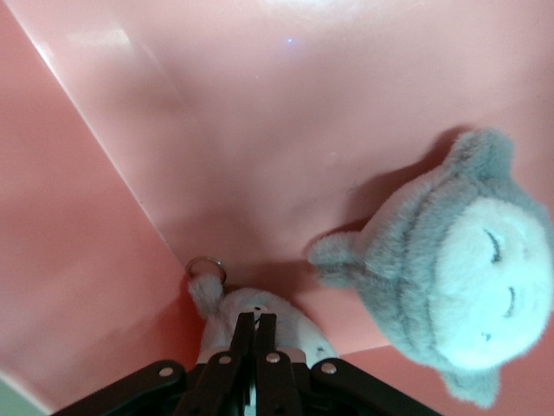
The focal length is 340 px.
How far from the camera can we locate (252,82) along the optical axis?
15.2 cm

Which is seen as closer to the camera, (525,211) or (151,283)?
(525,211)

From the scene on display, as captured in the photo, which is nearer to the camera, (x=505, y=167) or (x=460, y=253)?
(x=460, y=253)

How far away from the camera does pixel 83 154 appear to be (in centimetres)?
16.0

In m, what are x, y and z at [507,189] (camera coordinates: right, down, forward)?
(0.091, -0.008, 0.133)

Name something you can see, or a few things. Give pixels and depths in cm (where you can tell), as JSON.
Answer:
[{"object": "pink bin", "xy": [259, 130], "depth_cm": 16.3}, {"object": "metal key ring", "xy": [206, 268]}]

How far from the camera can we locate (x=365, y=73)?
0.148m

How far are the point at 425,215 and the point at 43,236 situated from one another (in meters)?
0.151

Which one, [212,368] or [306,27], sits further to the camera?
[306,27]

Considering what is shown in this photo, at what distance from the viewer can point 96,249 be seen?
0.505 ft

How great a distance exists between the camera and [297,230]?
7.58 inches

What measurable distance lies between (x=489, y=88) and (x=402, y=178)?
5.4cm

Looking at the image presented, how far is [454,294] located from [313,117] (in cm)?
9.6

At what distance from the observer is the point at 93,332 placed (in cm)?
14.1

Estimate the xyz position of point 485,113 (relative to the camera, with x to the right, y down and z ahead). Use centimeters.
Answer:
(9.6, -4.5, 15.4)

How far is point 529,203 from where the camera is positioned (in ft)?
0.431

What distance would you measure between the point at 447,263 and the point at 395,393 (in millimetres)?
53

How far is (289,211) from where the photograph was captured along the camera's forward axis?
18.6 cm
